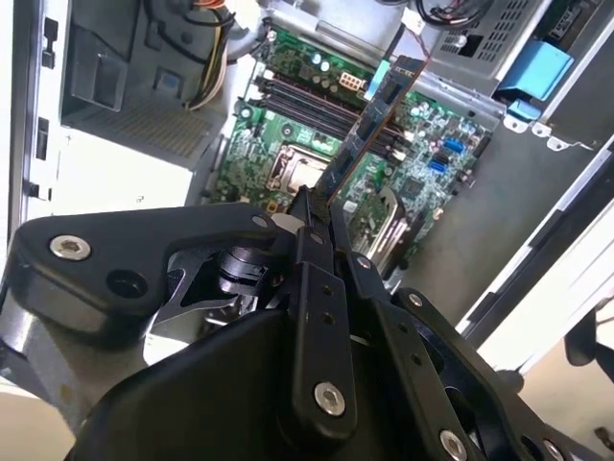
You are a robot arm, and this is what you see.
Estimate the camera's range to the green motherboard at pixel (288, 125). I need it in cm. 37.5 cm
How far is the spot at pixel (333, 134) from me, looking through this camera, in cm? 37.4 cm
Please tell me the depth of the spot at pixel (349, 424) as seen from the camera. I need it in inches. 2.4 in
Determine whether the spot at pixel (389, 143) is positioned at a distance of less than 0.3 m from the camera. no
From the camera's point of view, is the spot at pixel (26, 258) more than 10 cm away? no
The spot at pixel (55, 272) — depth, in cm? 6.2 cm
